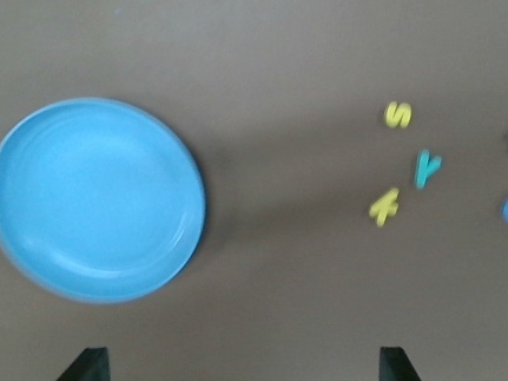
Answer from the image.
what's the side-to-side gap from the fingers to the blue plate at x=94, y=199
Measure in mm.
The lateral offset of the blue plate at x=94, y=199 from the gripper fingertips is 165 millimetres to the left.

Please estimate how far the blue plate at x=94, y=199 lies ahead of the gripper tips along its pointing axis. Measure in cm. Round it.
The forward offset of the blue plate at x=94, y=199 from the gripper's fingertips along the gripper's axis is 28 centimetres.

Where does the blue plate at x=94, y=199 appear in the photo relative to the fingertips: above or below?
The blue plate at x=94, y=199 appears above the fingertips in the photo.

